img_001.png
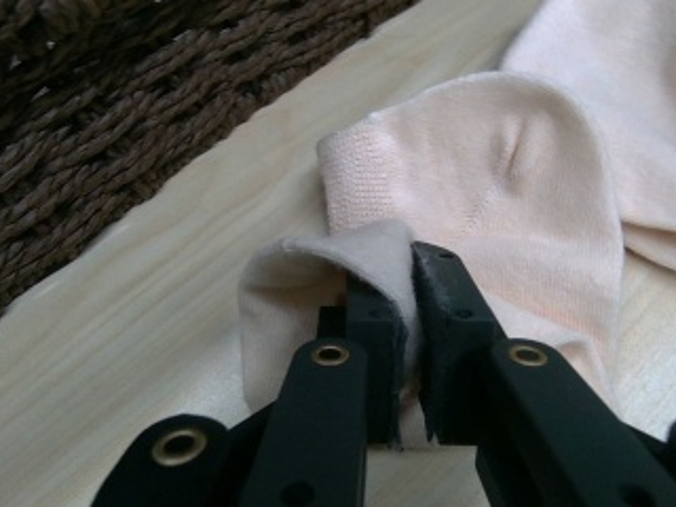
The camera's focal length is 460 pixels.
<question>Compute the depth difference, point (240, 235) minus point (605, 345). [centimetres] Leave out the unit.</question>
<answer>4.3</answer>
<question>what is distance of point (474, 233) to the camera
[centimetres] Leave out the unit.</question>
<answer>11.4</answer>
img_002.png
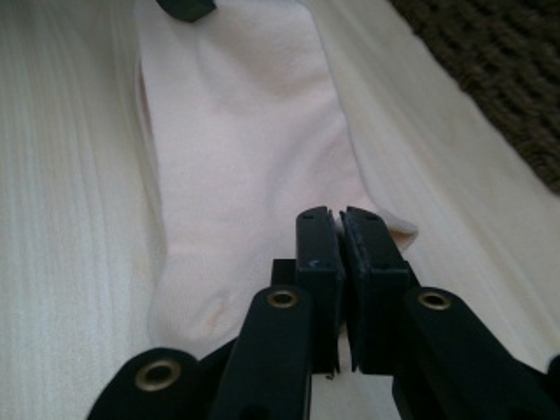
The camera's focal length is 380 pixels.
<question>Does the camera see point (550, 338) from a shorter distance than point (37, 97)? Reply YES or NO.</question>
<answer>YES</answer>
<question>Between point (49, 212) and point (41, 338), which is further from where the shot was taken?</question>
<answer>point (49, 212)</answer>
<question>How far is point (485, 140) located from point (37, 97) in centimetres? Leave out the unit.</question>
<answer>23.7</answer>
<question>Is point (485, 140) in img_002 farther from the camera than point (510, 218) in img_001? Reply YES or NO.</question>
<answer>YES</answer>
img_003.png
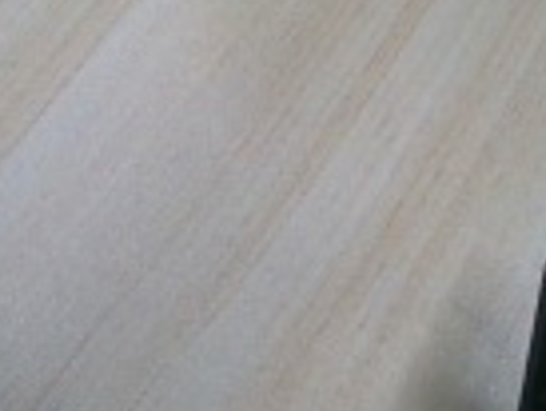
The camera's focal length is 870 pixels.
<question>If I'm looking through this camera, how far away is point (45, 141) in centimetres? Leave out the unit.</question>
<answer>12.2</answer>
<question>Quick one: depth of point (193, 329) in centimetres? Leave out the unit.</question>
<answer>11.1</answer>
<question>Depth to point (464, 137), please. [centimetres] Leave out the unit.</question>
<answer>13.3</answer>
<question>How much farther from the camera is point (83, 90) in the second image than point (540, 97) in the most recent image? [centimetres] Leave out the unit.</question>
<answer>6.4</answer>
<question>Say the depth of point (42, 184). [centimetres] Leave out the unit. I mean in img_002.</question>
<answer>17.6</answer>
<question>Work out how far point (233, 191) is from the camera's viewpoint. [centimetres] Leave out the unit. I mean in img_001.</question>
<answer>14.7</answer>
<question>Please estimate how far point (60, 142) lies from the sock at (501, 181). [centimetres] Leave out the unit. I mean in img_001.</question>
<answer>11.1</answer>
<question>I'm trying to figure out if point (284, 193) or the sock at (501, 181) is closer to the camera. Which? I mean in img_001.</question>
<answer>sock at (501, 181)</answer>
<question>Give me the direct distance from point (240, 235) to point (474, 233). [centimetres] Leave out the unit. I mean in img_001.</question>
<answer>6.9</answer>
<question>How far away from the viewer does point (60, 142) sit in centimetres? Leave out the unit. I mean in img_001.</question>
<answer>11.8</answer>
